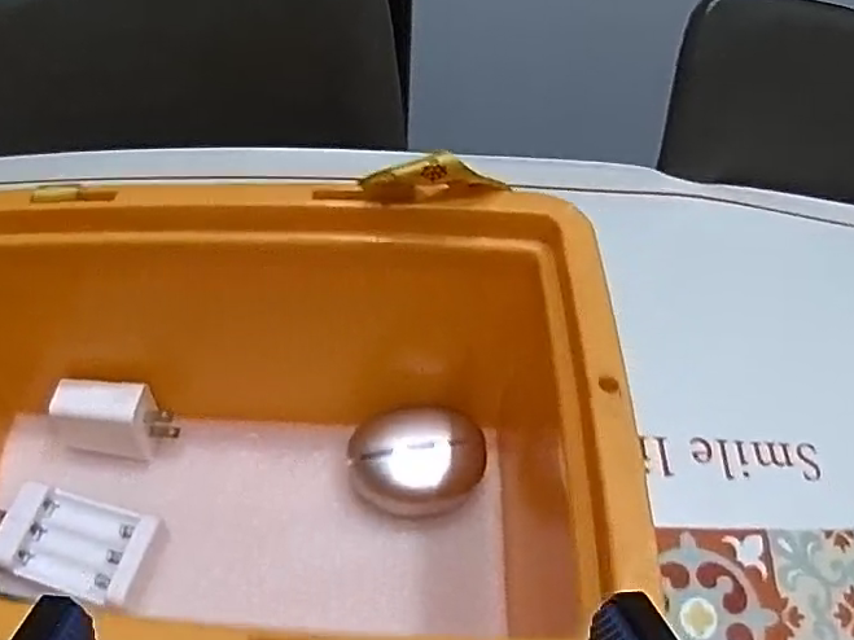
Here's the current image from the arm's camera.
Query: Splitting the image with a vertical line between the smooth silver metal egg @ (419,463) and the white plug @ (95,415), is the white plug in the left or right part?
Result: Left.
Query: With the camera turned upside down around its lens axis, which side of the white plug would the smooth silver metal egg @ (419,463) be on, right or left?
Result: Left.
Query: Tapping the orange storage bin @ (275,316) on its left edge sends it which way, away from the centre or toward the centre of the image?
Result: Toward the centre.
